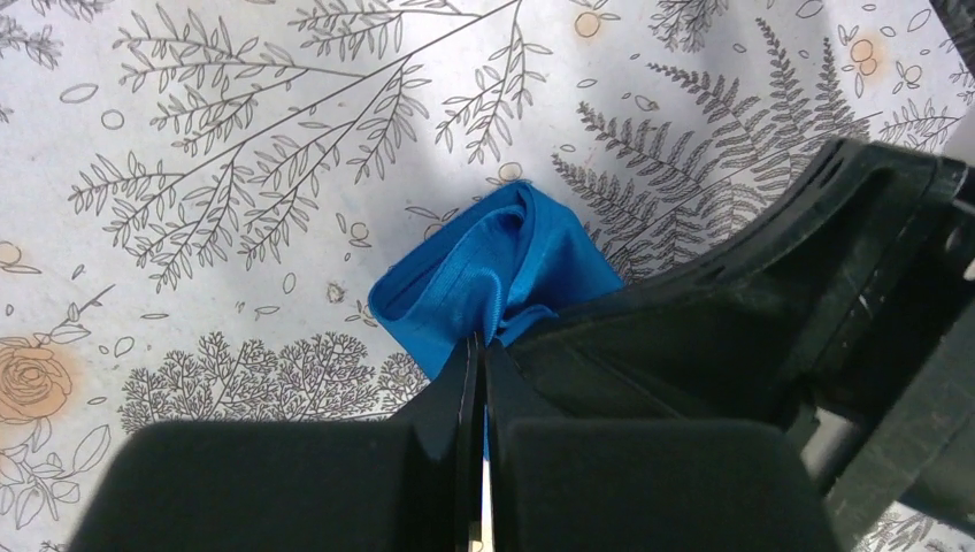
<question>What would the cloth at pixel (509, 265) measure tip to tip? In millimetres, please.</question>
<answer>71</answer>
<question>Check whether the cloth at pixel (509, 265) measures more than 58 mm from side to side.</question>
<answer>Nope</answer>
